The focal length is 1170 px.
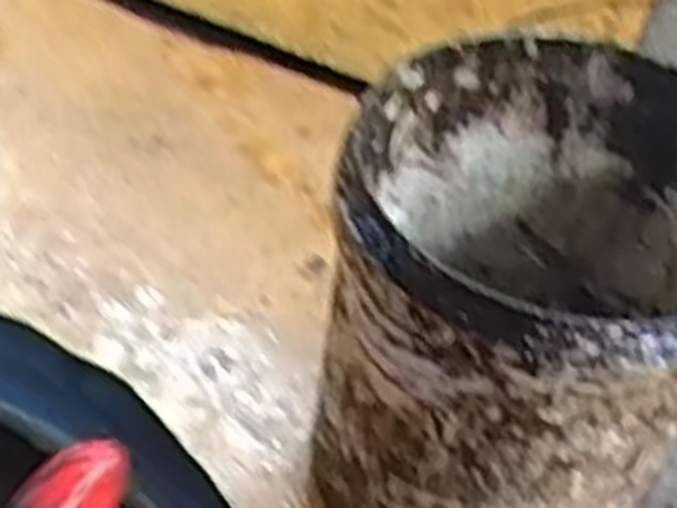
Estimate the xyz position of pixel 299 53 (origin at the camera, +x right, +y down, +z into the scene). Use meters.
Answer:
(-0.040, -0.203, 1.199)

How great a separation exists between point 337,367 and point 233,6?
0.586 meters

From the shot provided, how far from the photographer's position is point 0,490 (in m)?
0.563

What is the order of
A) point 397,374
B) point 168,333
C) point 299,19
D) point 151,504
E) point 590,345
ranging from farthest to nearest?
point 299,19, point 168,333, point 397,374, point 590,345, point 151,504

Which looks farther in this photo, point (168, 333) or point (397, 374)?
point (168, 333)

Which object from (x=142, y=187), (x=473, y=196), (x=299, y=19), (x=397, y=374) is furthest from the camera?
(x=299, y=19)

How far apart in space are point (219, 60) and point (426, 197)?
1.286ft

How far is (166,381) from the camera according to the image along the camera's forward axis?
3.178 feet

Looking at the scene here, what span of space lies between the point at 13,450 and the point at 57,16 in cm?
76.4

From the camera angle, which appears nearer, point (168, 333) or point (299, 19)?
point (168, 333)

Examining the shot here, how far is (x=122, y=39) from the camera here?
48.33 inches

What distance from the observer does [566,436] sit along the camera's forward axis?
70.6cm

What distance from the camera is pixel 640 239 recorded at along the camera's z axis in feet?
2.861

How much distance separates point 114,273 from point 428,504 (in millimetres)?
393

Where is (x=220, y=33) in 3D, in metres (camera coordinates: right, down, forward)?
(-0.119, -0.222, 1.195)

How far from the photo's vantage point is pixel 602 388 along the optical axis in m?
0.661

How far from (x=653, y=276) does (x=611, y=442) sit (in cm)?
18.4

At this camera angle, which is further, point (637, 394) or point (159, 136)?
point (159, 136)

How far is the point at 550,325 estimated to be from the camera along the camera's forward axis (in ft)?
2.105

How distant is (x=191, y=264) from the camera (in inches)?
41.40

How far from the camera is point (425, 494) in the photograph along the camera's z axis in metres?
0.776

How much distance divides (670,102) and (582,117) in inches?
2.56

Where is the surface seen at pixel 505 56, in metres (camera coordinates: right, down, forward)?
(0.116, -0.137, 0.818)
